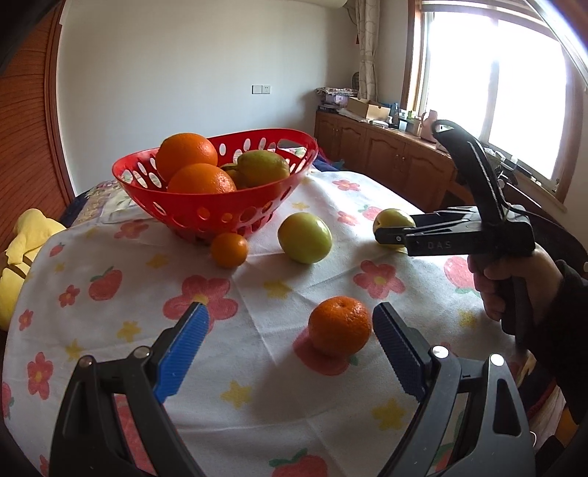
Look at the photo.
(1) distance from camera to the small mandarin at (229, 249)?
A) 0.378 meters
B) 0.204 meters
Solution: B)
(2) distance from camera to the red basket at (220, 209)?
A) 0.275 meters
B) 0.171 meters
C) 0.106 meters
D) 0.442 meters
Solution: B)
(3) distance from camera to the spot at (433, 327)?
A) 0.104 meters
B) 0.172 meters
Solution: B)
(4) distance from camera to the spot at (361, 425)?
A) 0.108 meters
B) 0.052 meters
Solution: A)
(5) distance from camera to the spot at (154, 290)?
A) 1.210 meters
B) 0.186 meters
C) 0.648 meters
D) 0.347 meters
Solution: B)
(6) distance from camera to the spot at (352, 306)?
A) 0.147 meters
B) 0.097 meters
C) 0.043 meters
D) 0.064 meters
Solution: A)
